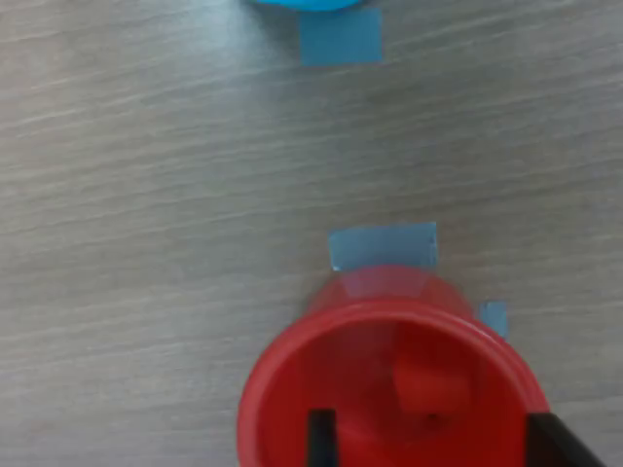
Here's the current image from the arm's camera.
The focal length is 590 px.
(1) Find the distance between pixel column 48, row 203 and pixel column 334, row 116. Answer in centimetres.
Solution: roughly 12.9 centimetres
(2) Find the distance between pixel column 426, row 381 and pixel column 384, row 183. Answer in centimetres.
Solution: roughly 7.9 centimetres
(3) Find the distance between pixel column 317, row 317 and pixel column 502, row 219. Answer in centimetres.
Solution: roughly 9.8 centimetres
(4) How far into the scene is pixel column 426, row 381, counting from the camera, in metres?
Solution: 0.224 metres, roughly.
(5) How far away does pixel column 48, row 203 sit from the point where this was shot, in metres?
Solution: It's about 0.259 metres away.
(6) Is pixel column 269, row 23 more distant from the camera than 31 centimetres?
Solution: No
